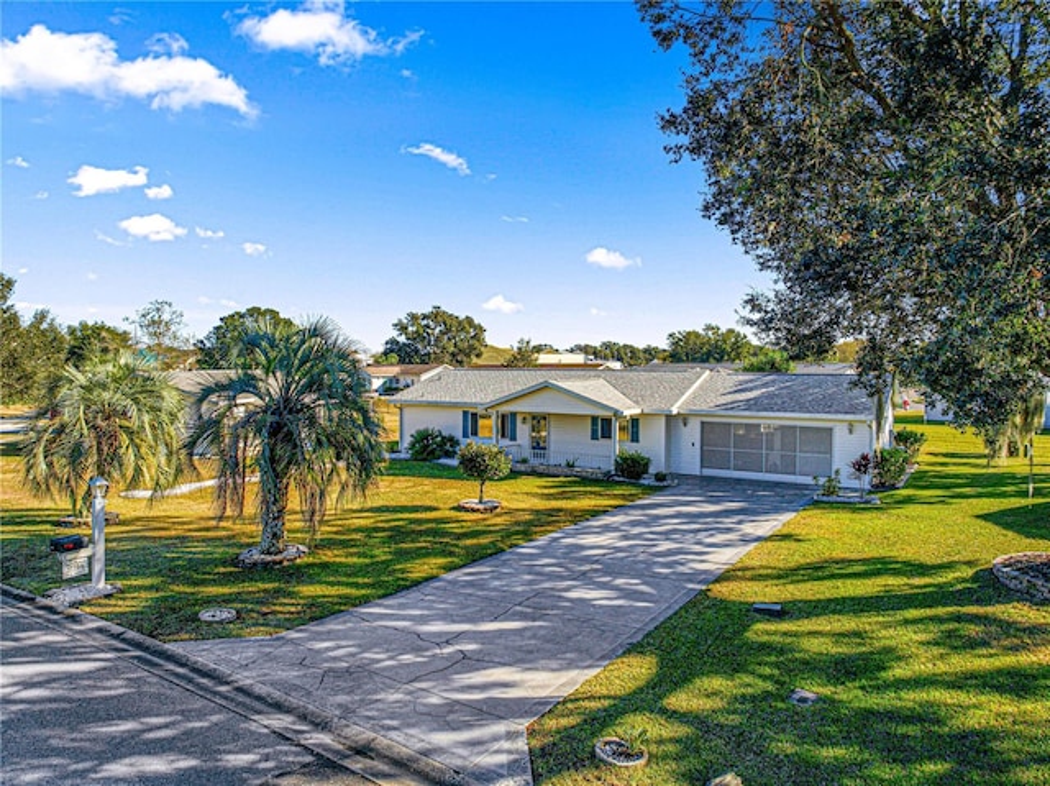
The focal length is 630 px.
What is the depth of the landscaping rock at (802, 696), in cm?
644.5
